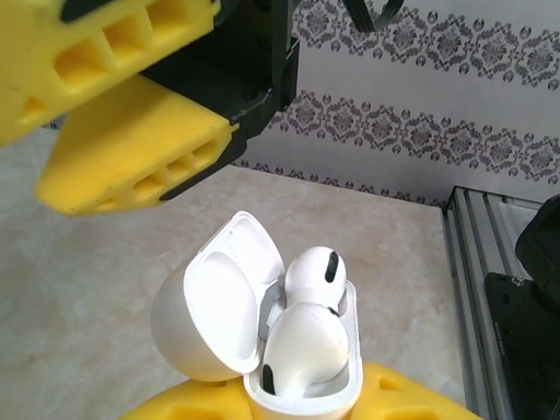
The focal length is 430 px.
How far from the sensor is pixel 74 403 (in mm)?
323

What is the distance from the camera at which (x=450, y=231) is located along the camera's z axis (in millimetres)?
588

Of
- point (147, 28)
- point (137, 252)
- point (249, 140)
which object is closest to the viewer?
point (147, 28)

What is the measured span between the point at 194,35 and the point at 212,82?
0.047 meters

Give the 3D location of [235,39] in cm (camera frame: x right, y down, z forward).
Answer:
(-1.5, -5.7, 14.7)

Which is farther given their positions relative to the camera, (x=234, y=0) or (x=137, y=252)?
(x=137, y=252)

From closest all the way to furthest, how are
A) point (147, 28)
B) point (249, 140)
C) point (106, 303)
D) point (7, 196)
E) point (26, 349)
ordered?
point (147, 28) → point (26, 349) → point (106, 303) → point (7, 196) → point (249, 140)

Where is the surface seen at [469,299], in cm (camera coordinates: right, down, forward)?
(21.2, 9.9, 46.5)

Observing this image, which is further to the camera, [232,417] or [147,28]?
[147,28]

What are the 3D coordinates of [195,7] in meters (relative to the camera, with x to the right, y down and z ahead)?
(-0.020, -0.048, 0.106)

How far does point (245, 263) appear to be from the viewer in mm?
99

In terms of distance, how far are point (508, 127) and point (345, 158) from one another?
0.240m

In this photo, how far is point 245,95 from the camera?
0.520ft

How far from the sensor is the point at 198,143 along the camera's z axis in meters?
0.148

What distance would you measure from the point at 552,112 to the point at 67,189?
0.642 metres

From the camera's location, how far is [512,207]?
2.077ft

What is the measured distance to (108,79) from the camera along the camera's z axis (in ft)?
0.342

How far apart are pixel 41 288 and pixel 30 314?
34 millimetres

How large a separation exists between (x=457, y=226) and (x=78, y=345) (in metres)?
0.486

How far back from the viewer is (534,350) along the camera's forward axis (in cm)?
37.4

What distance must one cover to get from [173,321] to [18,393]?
1.108 feet

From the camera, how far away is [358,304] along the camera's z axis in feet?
1.428
